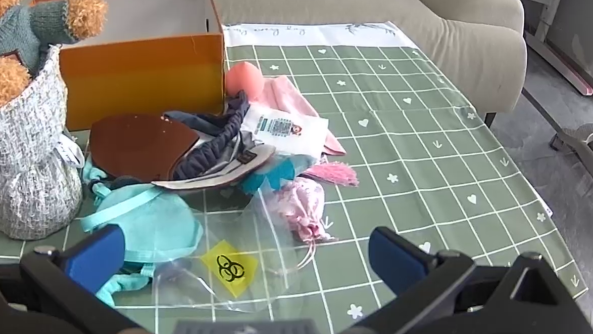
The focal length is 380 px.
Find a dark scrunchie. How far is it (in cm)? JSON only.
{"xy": [218, 137], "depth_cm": 39.6}
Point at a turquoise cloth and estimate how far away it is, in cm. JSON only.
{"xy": [147, 227], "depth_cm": 30.4}
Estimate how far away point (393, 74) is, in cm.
57.2
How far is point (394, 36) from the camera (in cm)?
68.8
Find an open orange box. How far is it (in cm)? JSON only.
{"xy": [142, 60], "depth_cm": 39.9}
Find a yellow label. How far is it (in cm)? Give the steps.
Position in the image: (234, 268)
Opposite edges: (214, 245), (250, 284)
Span in the image = √((250 − 214)² + (284 − 245)²) = 53 px
Real span ≈ 4.7 cm
Depth = focal length × real span ÷ span in the image = 380 × 4.7 ÷ 53 = 33.7 cm
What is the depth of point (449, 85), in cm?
56.1
